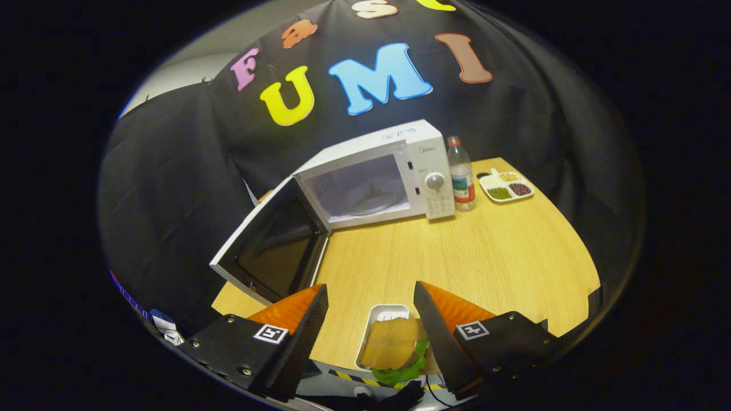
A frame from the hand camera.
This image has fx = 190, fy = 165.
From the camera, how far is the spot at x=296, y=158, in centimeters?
From where the picture was taken, the spot at x=296, y=158 is about 86.5 centimeters away.

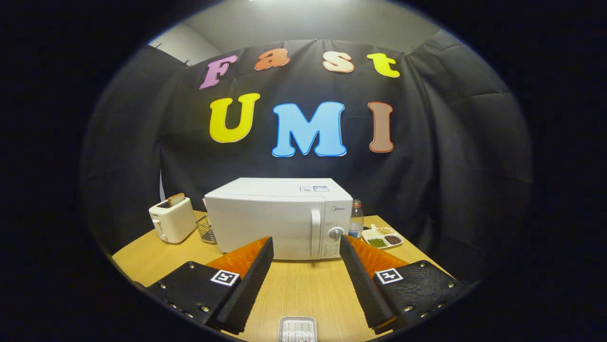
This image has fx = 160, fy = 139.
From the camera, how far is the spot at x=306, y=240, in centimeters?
From where the picture was taken, the spot at x=306, y=240 is about 38.9 centimeters away.

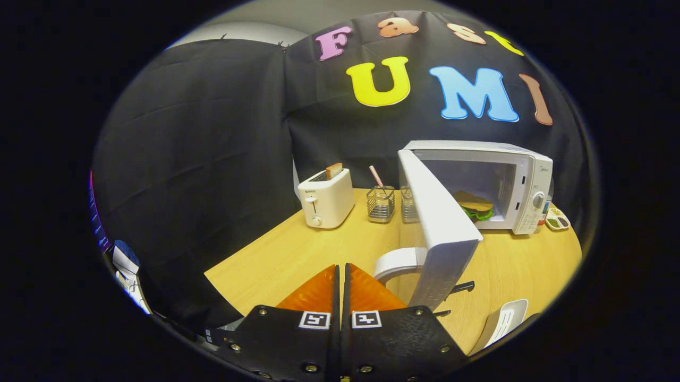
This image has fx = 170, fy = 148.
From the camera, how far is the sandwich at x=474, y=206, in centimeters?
From where the picture was taken, the sandwich at x=474, y=206 is about 36.5 centimeters away.

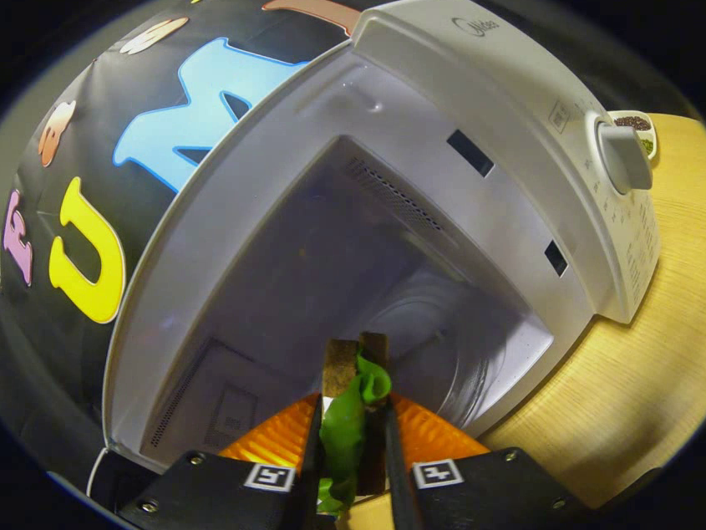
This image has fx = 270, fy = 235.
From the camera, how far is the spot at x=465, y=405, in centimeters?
From where the picture was taken, the spot at x=465, y=405 is about 14.6 centimeters away.

